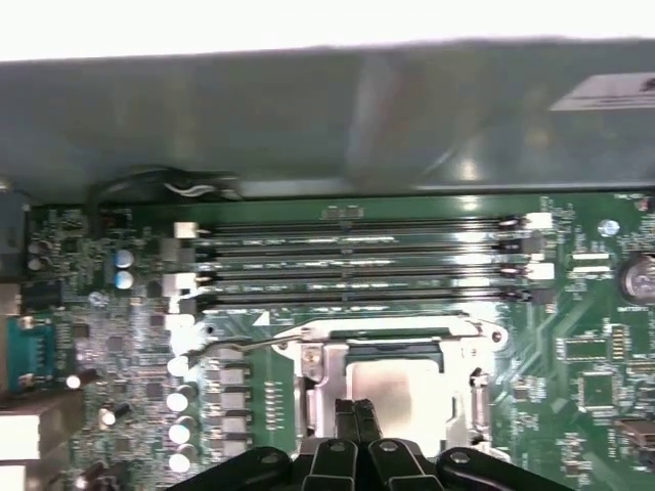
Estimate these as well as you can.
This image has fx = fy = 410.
For this image, determine the depth of the spot at (341, 347).
17.2 cm
i need the depth for the spot at (330, 284)
17.8 cm
Depth to the spot at (624, 351), please.
17.9 cm
Please give distance of the spot at (341, 347) from the spot at (522, 214).
9.9 cm
